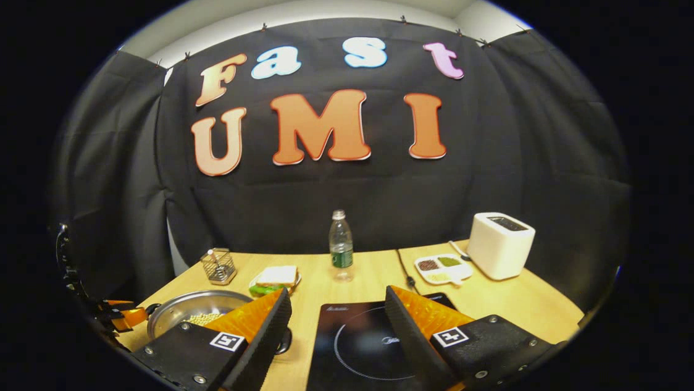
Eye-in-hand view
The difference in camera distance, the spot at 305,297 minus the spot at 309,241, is -300 millimetres.
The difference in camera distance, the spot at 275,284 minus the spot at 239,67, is -141 millimetres.
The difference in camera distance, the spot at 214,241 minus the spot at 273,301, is 616 millimetres.
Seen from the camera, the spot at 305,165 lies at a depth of 695 millimetres.
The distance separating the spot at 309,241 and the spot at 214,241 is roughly 454 millimetres.
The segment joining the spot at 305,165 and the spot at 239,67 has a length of 636 millimetres.
